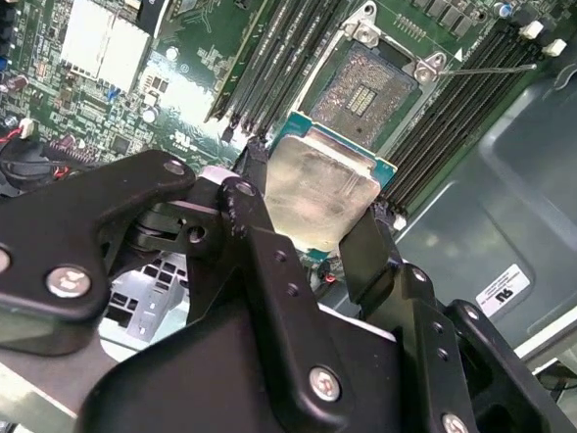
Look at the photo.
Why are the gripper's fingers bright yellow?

They aren't yellow; the gripper's fingers are black.

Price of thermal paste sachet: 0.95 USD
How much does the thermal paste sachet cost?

The thermal paste sachet costs 0.95 USD.

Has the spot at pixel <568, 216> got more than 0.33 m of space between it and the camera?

no

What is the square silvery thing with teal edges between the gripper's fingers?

A computer processor (CPU)

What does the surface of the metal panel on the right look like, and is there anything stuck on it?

It is a fairly smooth grey surface with a white label bearing dark markings.

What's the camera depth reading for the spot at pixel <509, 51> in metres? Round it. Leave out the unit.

0.24

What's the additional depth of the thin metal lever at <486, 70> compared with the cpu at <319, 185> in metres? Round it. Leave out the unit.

0.10

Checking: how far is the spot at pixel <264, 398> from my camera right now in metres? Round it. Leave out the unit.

0.06

